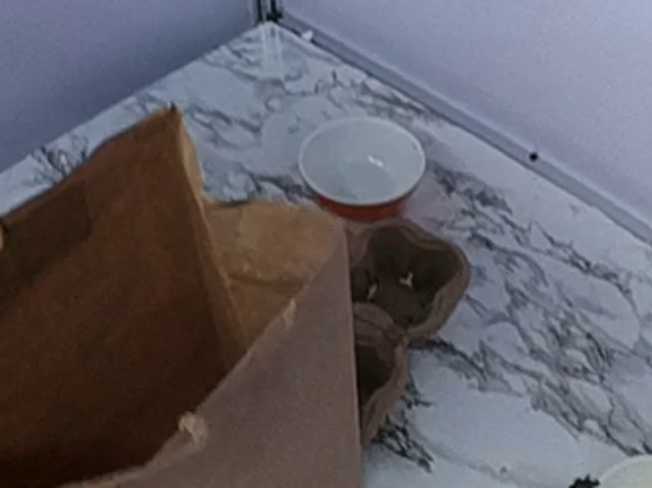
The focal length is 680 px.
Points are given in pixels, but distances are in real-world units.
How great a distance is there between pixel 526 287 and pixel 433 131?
221mm

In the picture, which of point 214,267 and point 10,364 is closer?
point 10,364

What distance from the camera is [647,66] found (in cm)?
55.8

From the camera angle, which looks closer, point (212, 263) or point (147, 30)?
point (212, 263)

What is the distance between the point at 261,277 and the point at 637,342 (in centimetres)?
40.7

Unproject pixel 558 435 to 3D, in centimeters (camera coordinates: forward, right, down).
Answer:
(50.5, 18.3, 15.2)

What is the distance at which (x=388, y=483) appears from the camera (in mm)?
487

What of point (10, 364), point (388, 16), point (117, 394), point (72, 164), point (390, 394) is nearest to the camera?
point (10, 364)

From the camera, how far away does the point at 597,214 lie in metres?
0.651

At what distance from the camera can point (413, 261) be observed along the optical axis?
1.909 feet

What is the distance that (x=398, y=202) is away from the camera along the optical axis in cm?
60.7

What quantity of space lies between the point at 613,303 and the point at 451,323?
15.3 centimetres

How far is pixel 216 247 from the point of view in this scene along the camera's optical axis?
296mm

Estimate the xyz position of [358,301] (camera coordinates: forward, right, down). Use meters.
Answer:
(0.582, 0.028, 0.049)

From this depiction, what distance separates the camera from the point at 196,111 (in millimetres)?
767

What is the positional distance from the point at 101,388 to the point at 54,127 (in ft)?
1.933

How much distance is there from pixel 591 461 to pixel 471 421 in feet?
0.334

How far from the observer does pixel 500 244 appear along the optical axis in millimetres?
631

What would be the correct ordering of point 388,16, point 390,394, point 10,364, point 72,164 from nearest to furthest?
point 10,364
point 390,394
point 72,164
point 388,16

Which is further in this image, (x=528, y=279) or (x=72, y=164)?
(x=72, y=164)

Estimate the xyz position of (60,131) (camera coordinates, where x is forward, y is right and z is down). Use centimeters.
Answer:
(79.6, -33.0, -13.7)

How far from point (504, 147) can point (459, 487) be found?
388 millimetres

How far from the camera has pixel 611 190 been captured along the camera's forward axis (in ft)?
2.197
